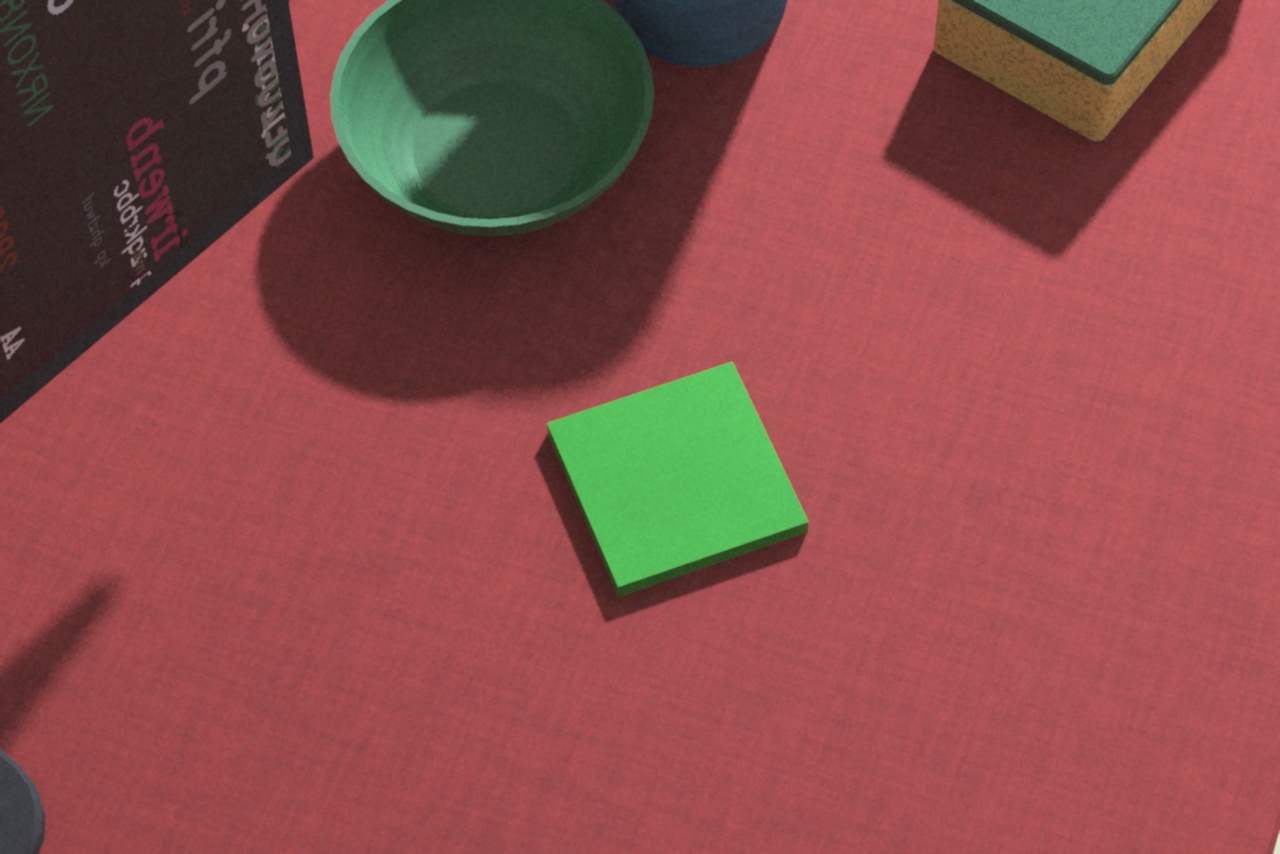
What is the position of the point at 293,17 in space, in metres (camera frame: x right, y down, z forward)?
(-0.125, -0.148, 1.153)

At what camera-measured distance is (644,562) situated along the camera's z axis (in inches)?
40.45

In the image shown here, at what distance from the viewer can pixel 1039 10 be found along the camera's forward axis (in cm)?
110.2

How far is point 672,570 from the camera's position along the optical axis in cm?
102.7

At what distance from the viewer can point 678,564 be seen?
1027 mm

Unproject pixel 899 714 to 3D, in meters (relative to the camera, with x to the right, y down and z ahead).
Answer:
(0.082, 0.090, 1.006)

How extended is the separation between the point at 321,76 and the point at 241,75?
0.18 m

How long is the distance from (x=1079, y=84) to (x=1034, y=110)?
32 mm

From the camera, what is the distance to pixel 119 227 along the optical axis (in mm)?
955

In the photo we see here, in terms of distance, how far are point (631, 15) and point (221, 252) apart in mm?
167

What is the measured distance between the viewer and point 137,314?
108.7 cm

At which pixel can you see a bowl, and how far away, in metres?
[492,108], 1.126 metres

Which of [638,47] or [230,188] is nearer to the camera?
[230,188]

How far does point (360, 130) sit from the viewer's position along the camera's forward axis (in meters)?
1.10

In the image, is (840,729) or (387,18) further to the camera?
(387,18)

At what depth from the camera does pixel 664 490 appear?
104.1 centimetres

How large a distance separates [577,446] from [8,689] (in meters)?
0.20

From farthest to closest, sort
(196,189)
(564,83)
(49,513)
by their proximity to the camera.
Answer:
(564,83), (49,513), (196,189)
